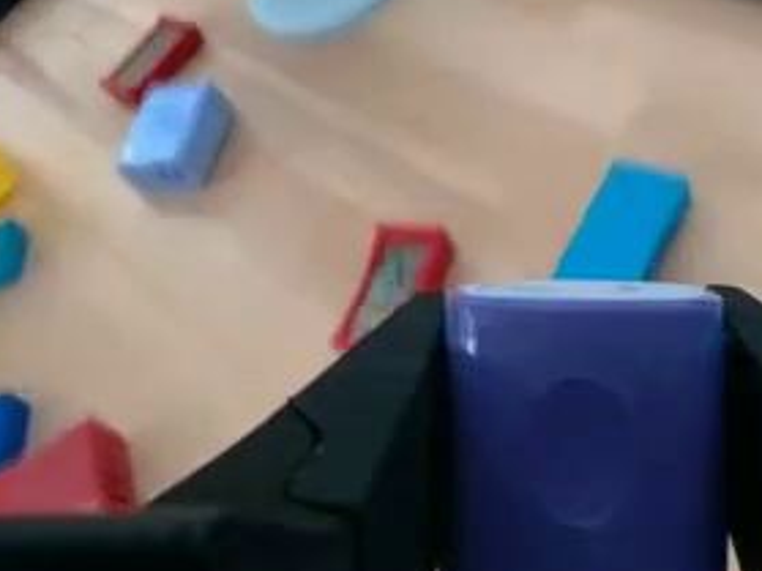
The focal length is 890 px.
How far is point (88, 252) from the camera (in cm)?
47.6
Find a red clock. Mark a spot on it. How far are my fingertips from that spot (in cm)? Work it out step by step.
Where the fingertips would meet: at (585, 334), depth ~ 10.9 cm
Red clock: at (165, 50), depth ~ 54.7 cm
Forward = object depth - fingertip depth = 54.7 - 10.9 = 43.8 cm
Right of the fingertips ~ -21.7 cm
Down from the fingertips ~ -10.1 cm
Total distance = sqrt(forward**2 + right**2 + down**2) = sqrt(43.8**2 + (-21.7)**2 + (-10.1)**2) = 49.9 cm
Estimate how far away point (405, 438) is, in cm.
7.4
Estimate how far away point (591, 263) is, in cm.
35.4
